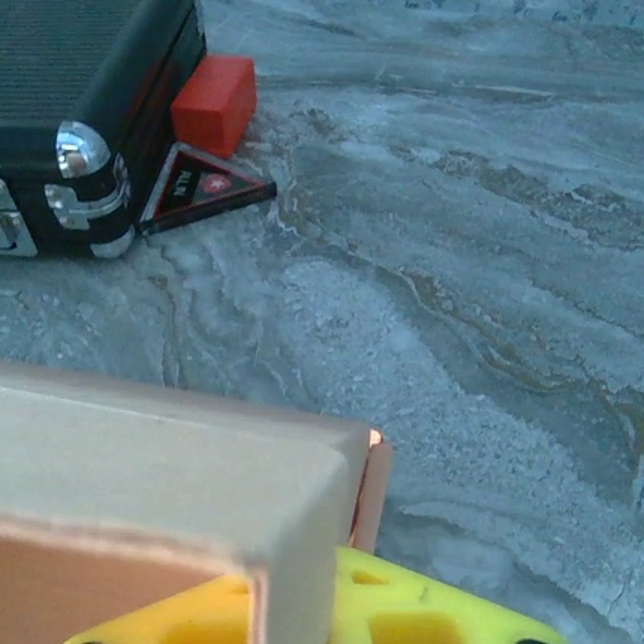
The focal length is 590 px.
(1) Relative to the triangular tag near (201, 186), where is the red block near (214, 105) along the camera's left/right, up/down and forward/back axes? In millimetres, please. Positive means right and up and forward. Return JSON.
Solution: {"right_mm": 6, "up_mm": 45, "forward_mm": 8}
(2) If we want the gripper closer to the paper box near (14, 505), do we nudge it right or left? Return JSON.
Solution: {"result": "left"}
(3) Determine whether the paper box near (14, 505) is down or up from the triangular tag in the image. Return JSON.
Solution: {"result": "down"}
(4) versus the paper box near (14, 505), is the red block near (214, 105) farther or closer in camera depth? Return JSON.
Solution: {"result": "farther"}
